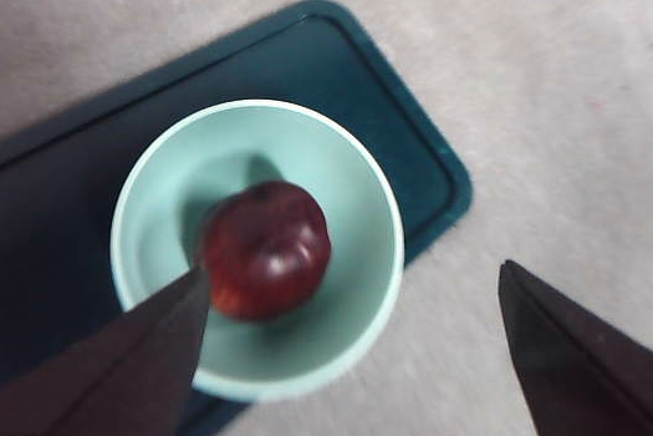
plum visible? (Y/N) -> Y
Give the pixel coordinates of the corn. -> I'd need a view that shows the corn, and this one doesn't.
